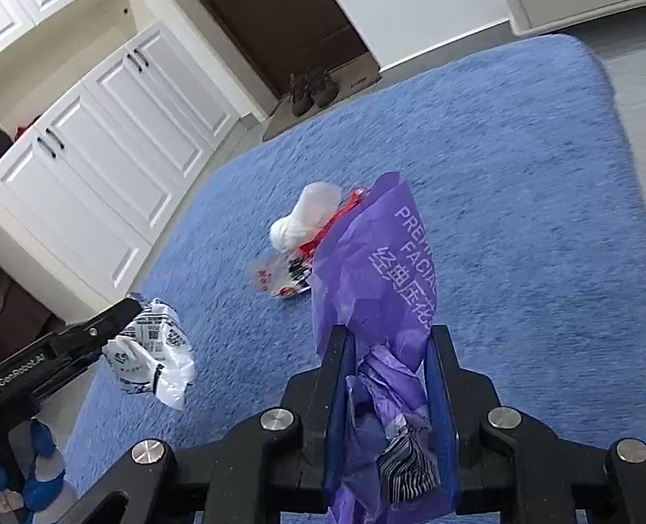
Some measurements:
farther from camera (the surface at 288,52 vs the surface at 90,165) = the surface at 288,52
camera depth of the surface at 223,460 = 0.071m
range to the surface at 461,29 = 1.395m
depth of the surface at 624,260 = 0.173m
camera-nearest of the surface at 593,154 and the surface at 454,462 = the surface at 454,462
